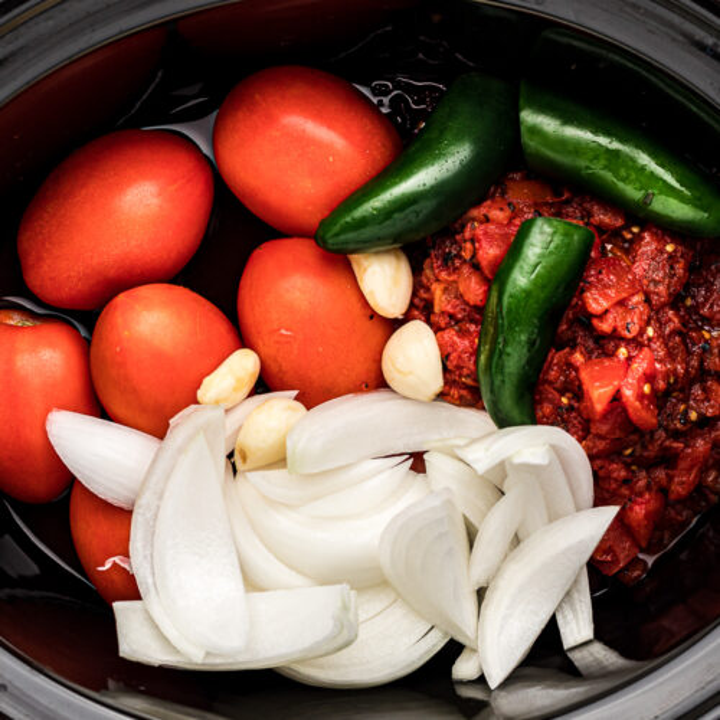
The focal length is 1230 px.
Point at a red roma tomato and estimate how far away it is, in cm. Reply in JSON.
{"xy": [115, 218], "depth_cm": 39.3}
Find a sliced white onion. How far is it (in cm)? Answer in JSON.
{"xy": [150, 511], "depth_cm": 38.7}
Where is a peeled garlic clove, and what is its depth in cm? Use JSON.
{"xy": [414, 362], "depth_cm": 38.7}
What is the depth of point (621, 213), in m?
0.387
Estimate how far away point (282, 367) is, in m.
0.402
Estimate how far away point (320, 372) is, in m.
0.400
